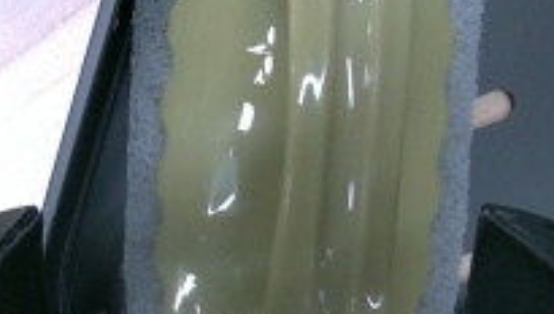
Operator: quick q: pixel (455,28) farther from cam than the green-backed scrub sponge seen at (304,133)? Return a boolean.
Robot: True
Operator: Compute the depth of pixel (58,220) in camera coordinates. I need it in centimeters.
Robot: 12.4 cm.
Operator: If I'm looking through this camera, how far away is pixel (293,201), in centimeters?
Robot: 11.4 cm.
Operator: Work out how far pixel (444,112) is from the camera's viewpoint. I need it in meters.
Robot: 0.136 m.
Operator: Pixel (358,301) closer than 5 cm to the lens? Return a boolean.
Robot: False
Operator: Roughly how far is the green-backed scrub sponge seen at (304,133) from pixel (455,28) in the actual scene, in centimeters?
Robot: 5.0 cm.
